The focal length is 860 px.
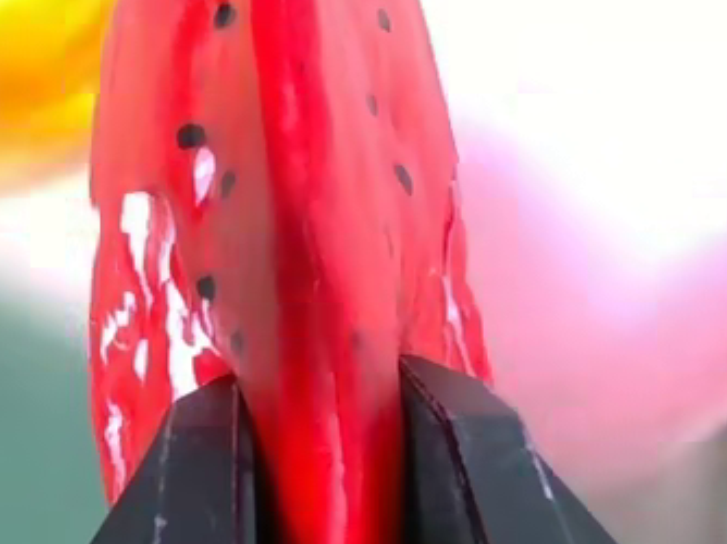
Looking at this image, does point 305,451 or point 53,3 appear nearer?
point 305,451

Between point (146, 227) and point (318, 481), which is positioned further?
point (146, 227)

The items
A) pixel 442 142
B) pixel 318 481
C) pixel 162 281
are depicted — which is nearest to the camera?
pixel 318 481

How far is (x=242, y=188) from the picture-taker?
7.7 centimetres

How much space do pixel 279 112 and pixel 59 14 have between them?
255 mm

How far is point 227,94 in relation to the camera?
8.0 cm

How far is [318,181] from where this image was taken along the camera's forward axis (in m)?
0.073

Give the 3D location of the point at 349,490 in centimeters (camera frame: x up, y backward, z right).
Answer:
(-1.7, -6.8, -0.1)

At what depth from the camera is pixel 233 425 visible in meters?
0.071

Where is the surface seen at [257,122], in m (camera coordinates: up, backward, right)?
(0.013, -0.075, -0.009)

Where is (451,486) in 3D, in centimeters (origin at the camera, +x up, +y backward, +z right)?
(-1.7, -6.8, 0.7)

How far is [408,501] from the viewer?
0.073 meters

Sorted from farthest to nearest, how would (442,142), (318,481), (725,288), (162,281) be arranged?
1. (725,288)
2. (442,142)
3. (162,281)
4. (318,481)

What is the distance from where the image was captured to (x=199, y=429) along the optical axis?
0.070 metres

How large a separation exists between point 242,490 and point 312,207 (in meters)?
0.024

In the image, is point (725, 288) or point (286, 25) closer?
point (286, 25)

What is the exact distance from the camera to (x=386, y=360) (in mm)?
76

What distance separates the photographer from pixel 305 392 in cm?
7.0

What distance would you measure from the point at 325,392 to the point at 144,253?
4.1 cm

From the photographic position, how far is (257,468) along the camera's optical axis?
0.071 metres

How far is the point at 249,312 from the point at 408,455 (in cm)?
1.9
